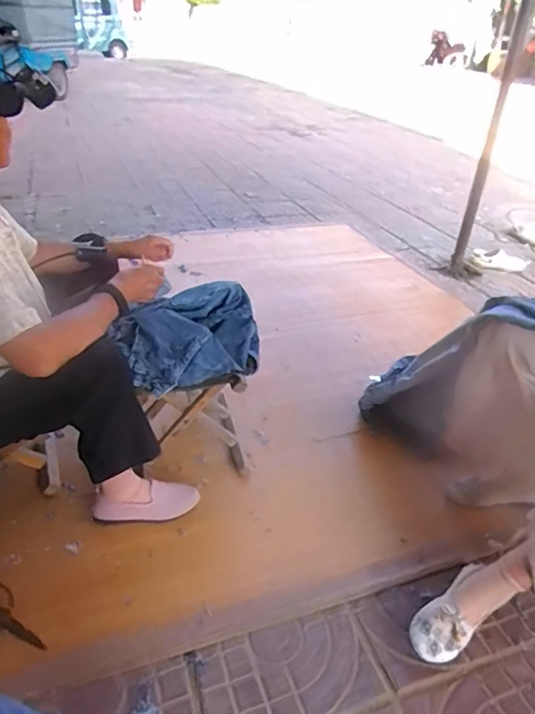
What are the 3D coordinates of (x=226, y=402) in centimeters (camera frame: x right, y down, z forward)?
(-11.0, 12.3, 142.9)

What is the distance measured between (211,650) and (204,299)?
0.646m

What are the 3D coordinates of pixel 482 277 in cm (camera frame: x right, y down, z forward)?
(95.3, -35.4, 232.8)

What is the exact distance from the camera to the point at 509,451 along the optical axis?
1.159 meters

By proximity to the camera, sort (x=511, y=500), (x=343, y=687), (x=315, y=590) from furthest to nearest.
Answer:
(x=511, y=500)
(x=315, y=590)
(x=343, y=687)

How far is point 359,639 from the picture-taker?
930mm

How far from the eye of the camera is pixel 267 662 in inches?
34.91

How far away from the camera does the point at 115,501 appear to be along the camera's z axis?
108.8cm

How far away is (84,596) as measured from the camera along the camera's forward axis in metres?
0.965

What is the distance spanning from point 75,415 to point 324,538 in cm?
56.4

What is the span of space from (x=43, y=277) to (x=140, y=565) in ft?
2.170

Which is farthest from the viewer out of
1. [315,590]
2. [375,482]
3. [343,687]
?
[375,482]

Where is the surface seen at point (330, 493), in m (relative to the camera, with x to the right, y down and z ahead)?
(0.147, 0.316, 1.217)

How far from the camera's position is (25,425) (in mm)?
1003

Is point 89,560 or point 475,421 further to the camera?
point 475,421

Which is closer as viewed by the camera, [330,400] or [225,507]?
[225,507]

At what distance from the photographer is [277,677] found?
0.869 metres

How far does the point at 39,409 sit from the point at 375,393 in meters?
0.800

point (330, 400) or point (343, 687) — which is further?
point (330, 400)

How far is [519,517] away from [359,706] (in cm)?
53.1

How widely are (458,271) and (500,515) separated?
1.397m

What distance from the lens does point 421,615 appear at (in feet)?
3.008

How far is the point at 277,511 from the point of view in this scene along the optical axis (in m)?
1.166
